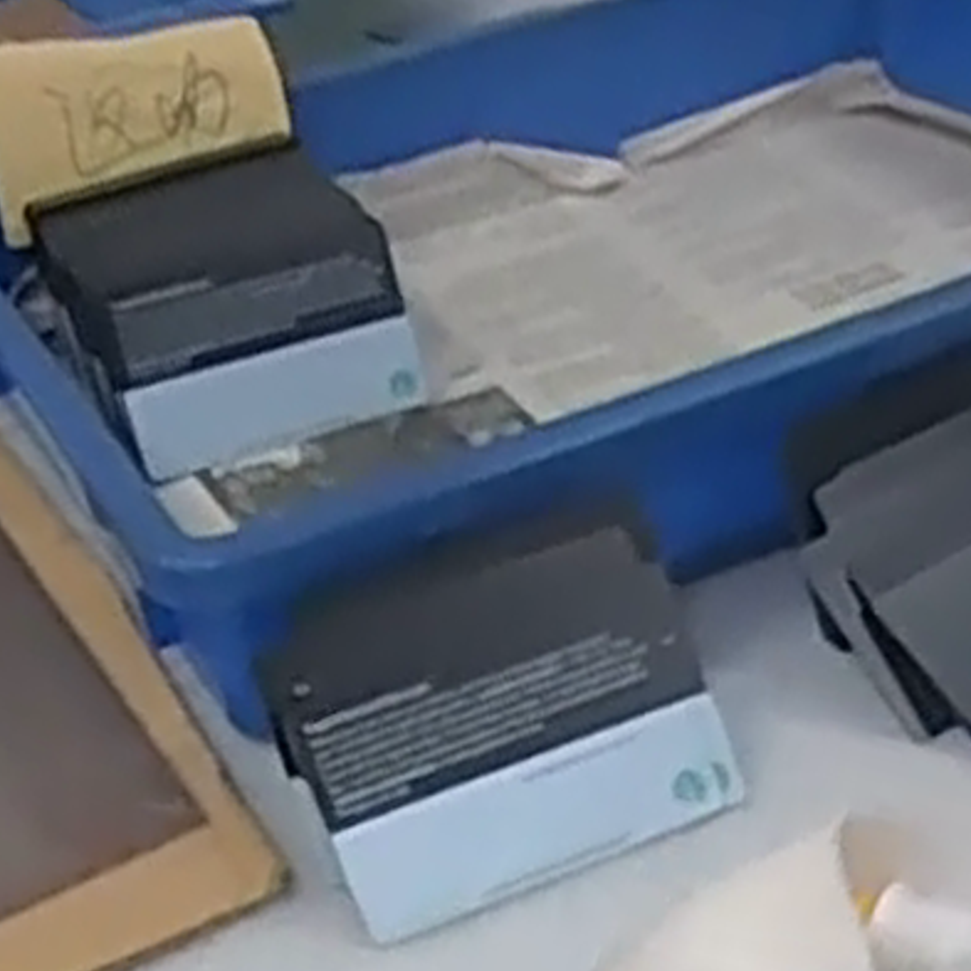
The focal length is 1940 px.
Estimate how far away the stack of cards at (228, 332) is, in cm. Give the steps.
Edge pixels: (78, 358), (393, 260)
Physical span ≈ 9.7 cm
Span in the image = √((393 - 78)² + (358 - 260)²) = 330 px
Distance = focal length · physical span / span in the image = 1940 · 9.7 / 330 = 57.0 cm
